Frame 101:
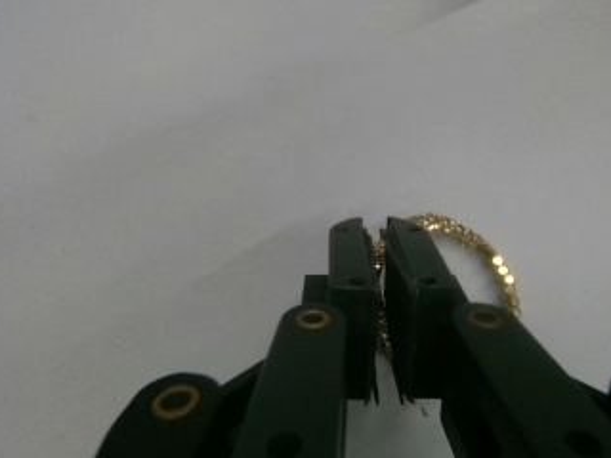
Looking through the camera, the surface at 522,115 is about fourteen centimetres away.
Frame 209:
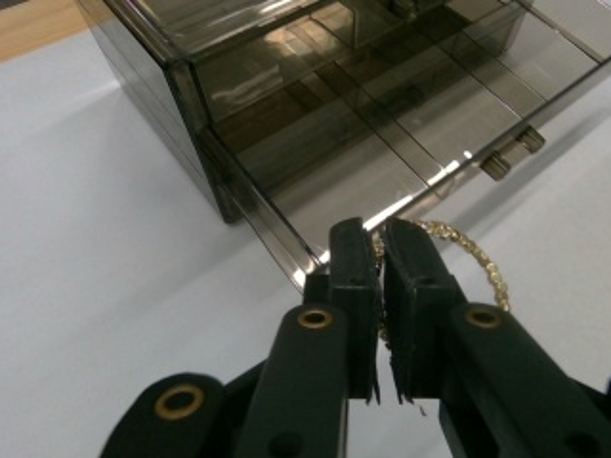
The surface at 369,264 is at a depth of nine centimetres.
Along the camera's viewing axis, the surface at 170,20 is fourteen centimetres out.
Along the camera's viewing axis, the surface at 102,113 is twenty-seven centimetres out.
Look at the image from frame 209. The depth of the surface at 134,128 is twenty-six centimetres.
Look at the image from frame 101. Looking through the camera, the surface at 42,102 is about fifteen centimetres away.
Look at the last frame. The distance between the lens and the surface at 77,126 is twenty-six centimetres.
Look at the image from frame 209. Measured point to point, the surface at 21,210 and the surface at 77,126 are six centimetres apart.
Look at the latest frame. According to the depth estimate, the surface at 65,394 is nineteen centimetres from the camera.
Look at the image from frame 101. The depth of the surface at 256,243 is twelve centimetres.
